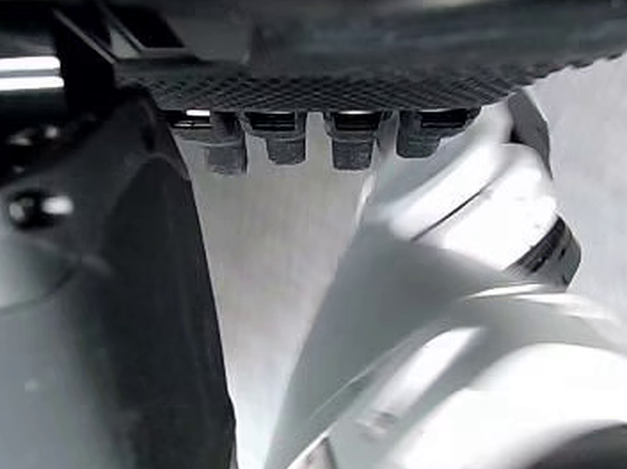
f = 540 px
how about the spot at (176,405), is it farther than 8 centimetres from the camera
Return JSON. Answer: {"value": false}
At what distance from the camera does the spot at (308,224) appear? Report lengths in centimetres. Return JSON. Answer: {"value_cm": 57.9}
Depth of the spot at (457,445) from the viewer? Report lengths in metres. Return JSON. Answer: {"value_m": 0.118}
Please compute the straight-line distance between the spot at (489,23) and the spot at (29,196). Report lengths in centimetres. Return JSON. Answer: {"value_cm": 4.4}
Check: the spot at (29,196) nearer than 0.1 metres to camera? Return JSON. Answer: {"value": true}
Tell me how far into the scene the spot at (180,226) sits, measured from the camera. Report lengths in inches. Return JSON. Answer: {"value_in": 2.4}
